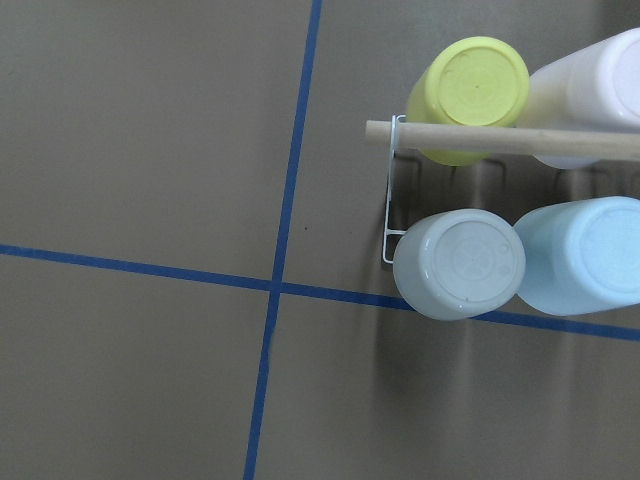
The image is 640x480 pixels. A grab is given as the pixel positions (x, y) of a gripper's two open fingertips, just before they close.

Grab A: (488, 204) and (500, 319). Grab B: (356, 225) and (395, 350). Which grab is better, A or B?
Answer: A

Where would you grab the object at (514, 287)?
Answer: [[436, 200], [470, 331]]

